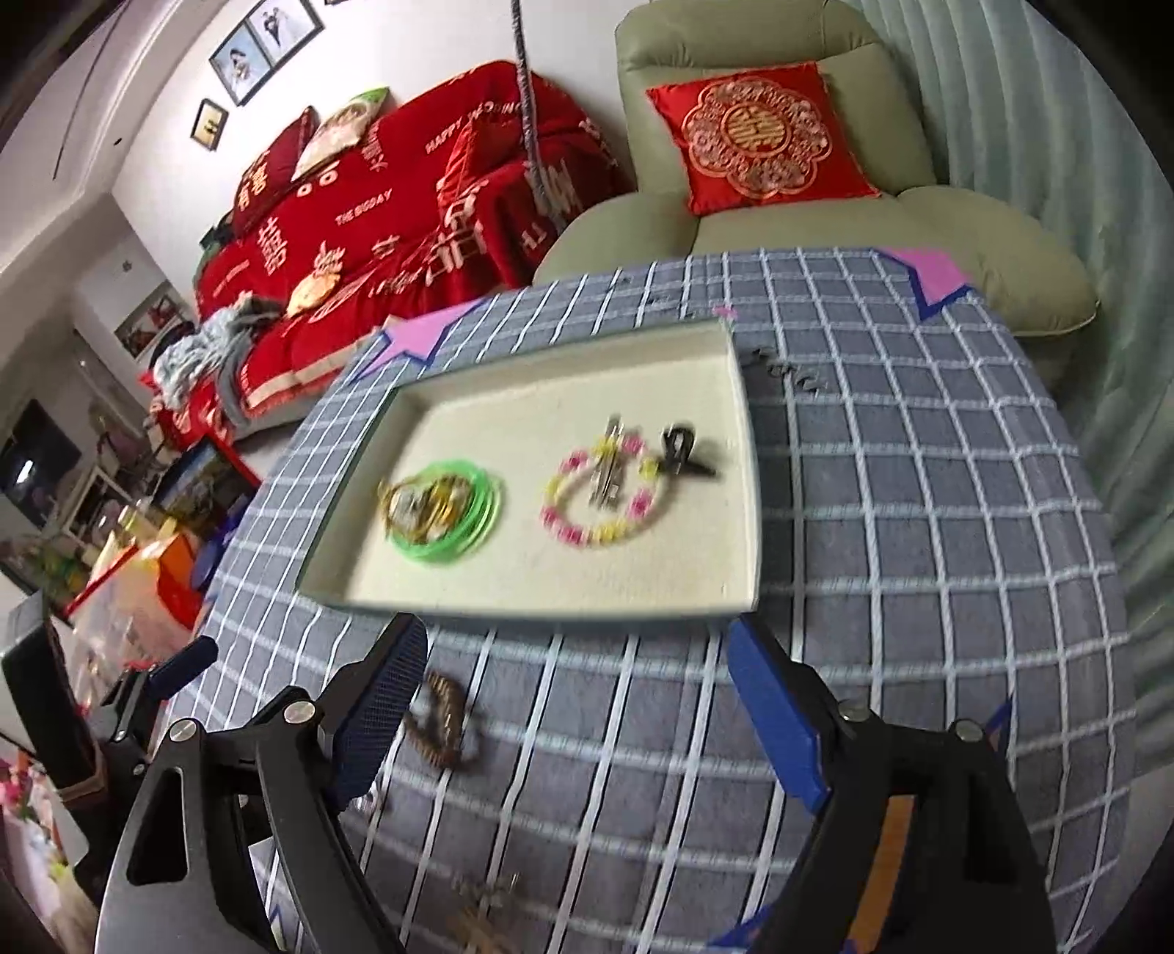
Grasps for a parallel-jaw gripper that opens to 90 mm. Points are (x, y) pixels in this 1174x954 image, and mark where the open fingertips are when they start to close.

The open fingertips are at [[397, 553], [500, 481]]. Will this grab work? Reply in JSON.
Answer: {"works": true}

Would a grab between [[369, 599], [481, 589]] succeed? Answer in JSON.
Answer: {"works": false, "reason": "misses"}

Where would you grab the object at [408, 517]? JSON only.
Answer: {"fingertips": [[399, 561], [491, 470]]}

